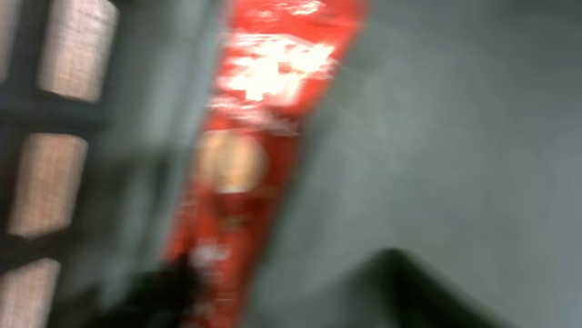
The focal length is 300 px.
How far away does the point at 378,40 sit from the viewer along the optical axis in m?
0.097

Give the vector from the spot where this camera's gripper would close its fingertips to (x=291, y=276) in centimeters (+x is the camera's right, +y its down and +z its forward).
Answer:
(0.1, 0.5, 0.8)

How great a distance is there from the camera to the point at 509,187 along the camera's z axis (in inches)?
3.95

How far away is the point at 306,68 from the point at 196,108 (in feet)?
0.132

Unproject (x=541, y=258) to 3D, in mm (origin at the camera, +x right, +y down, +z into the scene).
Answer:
(88, 33, 102)

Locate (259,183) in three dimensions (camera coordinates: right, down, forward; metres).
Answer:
(-0.009, 0.005, 0.085)

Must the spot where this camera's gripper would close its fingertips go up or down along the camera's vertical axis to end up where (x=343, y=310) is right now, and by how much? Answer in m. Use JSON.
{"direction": "down", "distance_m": 0.018}

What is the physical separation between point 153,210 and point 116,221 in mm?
12

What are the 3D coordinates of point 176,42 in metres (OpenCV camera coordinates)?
(-0.039, -0.041, 0.099)

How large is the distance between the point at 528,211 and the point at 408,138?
4.9cm

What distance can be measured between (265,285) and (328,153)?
0.050 meters

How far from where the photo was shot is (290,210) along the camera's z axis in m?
0.099

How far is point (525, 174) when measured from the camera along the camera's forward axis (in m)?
0.100

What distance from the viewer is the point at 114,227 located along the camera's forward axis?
0.099 meters

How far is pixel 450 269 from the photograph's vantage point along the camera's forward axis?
0.103 metres

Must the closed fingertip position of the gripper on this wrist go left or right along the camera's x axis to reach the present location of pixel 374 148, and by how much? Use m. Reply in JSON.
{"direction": "right", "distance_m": 0.029}

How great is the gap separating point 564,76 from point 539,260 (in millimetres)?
63

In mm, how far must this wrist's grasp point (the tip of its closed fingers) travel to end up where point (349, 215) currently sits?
27

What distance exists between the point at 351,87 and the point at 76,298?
11.3 centimetres

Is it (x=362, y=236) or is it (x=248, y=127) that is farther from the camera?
(x=362, y=236)

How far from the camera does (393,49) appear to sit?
0.320 feet

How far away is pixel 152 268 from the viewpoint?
10.2cm

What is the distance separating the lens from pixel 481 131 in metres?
0.099
